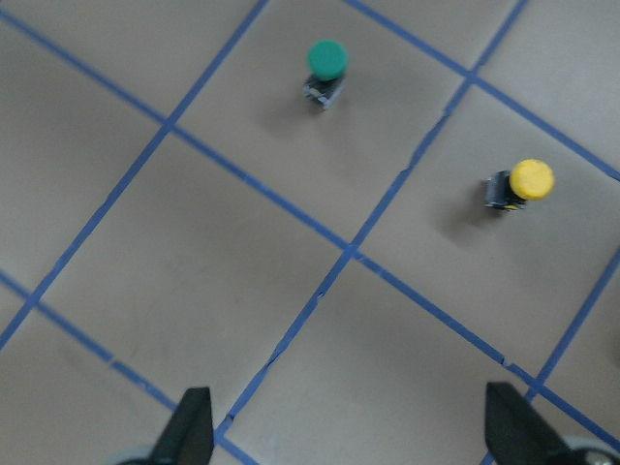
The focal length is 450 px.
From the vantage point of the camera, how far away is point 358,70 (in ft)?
1.64

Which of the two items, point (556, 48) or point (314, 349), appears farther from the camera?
point (556, 48)

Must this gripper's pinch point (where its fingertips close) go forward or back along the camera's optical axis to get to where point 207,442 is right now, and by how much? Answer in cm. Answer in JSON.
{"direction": "back", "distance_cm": 2.0}

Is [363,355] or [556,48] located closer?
[363,355]

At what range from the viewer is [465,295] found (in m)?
0.48

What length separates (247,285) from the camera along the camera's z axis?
474 mm

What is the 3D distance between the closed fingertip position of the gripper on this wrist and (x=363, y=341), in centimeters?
31.8

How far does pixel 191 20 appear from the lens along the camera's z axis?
499mm

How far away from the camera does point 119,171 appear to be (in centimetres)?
48.2

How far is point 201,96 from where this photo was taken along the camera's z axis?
49.2 cm

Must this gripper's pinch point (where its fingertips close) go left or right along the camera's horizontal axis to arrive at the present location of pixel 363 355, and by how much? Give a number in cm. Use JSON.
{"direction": "right", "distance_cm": 4.3}

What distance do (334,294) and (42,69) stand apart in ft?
1.32

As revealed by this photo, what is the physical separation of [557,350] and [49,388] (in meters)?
0.53

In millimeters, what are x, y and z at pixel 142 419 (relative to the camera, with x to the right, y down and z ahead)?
(-172, 190, 459)

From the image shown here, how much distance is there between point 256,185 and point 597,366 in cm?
40.8

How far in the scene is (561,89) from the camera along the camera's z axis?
500 millimetres

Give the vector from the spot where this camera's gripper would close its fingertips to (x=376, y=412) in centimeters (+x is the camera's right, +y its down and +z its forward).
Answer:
(5.5, 12.6, 30.4)

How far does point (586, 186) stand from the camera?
1.604 feet

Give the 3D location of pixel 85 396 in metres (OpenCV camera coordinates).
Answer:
(-0.231, 0.167, 0.460)

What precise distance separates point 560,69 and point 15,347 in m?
0.66

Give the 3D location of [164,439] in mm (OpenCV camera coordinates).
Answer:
(-37, 52, 114)

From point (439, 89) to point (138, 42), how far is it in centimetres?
33.7

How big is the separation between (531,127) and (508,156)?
0.04 meters

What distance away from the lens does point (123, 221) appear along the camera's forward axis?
47.8 cm
